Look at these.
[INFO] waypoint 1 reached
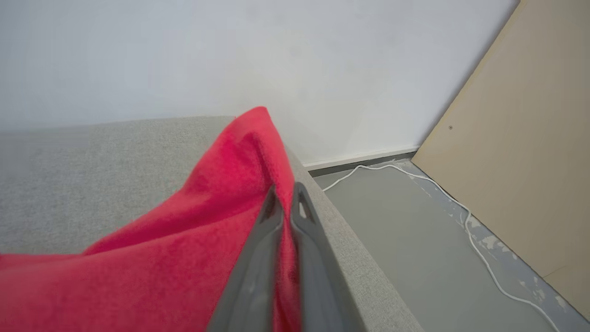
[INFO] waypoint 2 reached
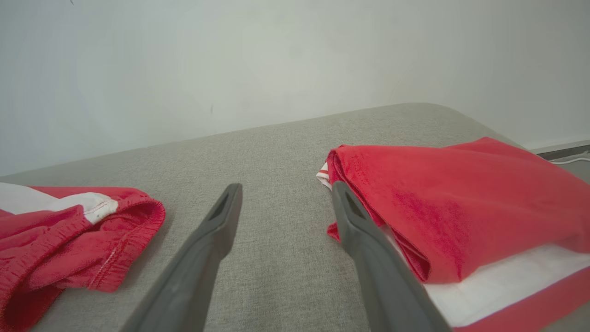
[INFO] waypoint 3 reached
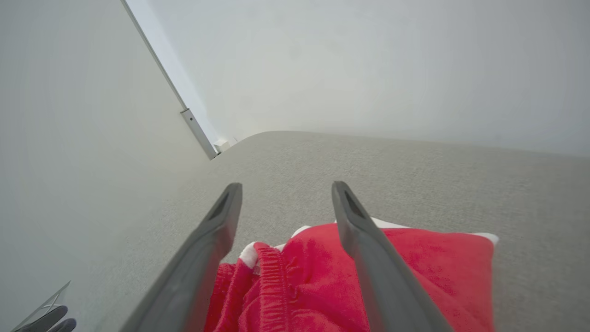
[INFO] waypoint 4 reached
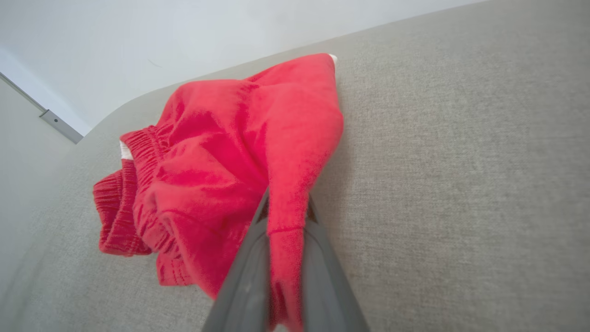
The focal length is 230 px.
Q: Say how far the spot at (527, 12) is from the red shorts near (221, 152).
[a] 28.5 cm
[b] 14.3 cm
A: a
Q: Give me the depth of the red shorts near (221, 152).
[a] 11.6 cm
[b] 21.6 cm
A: a
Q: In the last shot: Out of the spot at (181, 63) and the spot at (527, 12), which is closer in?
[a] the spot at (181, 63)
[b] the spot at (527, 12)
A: b
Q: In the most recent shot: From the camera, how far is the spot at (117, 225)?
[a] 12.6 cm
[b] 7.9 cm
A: a
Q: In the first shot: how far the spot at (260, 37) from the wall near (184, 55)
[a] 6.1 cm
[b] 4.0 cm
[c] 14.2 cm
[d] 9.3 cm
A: c
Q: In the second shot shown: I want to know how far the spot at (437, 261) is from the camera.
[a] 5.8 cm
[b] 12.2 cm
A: b
